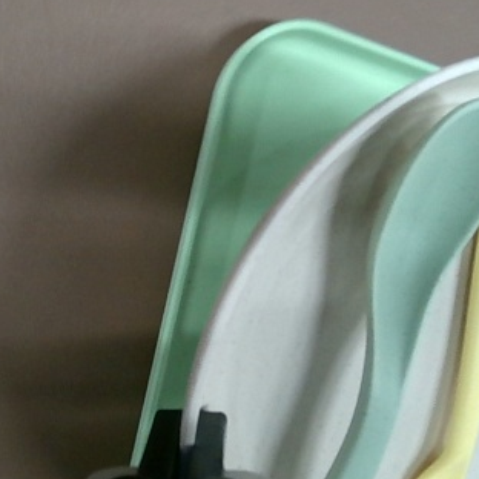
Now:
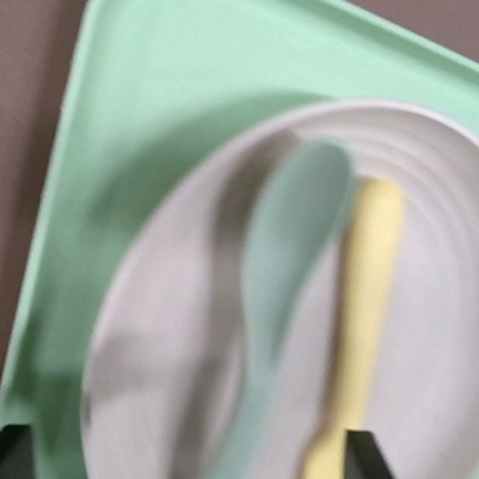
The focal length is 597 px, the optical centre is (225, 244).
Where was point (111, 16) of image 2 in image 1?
[237, 91]
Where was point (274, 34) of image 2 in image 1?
[364, 94]
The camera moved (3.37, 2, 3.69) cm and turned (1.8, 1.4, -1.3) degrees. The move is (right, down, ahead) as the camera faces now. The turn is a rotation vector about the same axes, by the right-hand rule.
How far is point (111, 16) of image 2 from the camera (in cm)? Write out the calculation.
Match in image 1: (237, 91)
Lens distortion: small
Without the rotation = (237, 91) rotated by (-1.8, -1.4, 1.3) degrees = (226, 111)
Shift in x = 226 − 111 = 115 px
Pixels from centre = 226 − 225 = 1 px
Depth = (focal length × move right − pixels from centre × move ahead) / shift = (597 × 3.37 − 1 × 3.69) / 115 = (2011.89 − 3.69) / 115 = 2008.2 / 115 = 17.5 cm
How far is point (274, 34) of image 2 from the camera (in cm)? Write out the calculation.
Match in image 1: (364, 94)
Lens distortion: small
Without the rotation = (364, 94) rotated by (-1.8, -1.4, 1.3) degrees = (351, 118)
Shift in y = 118 − 34 = 84 px
Pixels from centre = 118 − 244 = -126 px
Depth = (focal length × move down − pixels from centre × move ahead) / shift = (597 × 2 − (-126) × 3.69) / 84 = (1194 − (-464.94)) / 84 = 1658.94 / 84 = 19.7 cm
